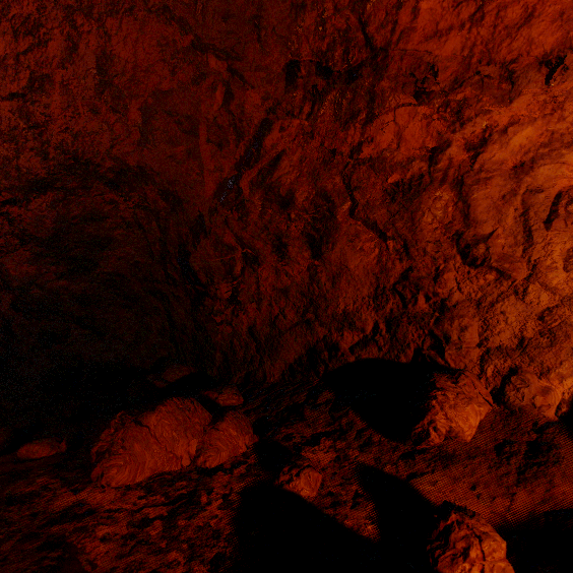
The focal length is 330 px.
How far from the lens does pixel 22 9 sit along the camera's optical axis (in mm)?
1859

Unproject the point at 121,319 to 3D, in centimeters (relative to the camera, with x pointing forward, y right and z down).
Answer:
(246, -123, 25)

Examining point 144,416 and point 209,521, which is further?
point 144,416

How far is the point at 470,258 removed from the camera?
1361mm

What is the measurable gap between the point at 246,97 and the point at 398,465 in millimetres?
1966

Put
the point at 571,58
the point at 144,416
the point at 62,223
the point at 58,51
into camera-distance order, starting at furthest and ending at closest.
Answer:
the point at 62,223
the point at 58,51
the point at 571,58
the point at 144,416

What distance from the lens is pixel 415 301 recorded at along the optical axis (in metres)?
1.48

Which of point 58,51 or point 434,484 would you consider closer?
point 434,484

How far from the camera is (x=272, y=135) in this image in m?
1.87

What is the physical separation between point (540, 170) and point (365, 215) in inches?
29.1

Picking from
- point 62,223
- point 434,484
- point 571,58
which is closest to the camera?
point 434,484

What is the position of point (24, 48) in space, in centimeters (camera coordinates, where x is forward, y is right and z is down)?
(190, -149, -136)

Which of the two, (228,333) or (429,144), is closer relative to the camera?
(429,144)

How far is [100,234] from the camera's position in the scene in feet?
7.61

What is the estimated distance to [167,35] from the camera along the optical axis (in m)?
1.89

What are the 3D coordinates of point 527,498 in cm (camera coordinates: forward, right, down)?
(94, 72, 63)

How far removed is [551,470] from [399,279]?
2.85 ft

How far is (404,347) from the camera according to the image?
4.93 ft

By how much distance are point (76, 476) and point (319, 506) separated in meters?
0.86

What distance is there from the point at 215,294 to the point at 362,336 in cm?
96

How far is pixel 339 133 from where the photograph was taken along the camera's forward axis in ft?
5.62

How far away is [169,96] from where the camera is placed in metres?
1.98

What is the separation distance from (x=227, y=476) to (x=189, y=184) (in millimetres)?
1642
